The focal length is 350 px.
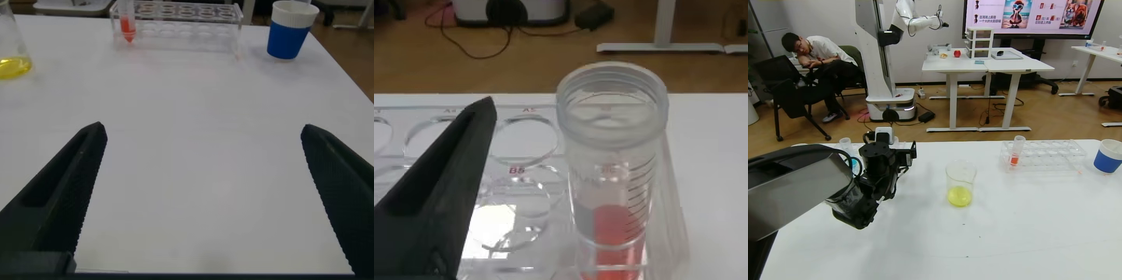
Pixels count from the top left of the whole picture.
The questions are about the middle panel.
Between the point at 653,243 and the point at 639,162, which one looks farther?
the point at 653,243

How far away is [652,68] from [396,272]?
150.3 cm

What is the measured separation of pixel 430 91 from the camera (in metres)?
1.475

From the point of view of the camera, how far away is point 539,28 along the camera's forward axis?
5.827 ft

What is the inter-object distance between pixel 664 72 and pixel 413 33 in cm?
125.2

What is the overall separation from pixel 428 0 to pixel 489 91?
99.8 centimetres

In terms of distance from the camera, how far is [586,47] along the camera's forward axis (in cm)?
162.9

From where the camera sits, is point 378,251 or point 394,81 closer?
point 378,251

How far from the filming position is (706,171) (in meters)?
0.214

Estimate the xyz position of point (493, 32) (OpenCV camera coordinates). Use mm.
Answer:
(-334, -538, 1775)

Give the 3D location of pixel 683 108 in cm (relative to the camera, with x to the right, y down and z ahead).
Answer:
(9.4, -2.4, 25.5)

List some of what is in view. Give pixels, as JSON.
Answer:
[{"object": "clear rack", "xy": [396, 146]}]

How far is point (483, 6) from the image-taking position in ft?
5.732

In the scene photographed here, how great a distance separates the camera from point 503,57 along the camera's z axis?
1.610 meters

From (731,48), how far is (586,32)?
702mm

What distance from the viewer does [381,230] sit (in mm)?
82

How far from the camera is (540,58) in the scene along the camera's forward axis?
62.38 inches

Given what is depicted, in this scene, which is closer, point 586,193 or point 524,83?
point 586,193
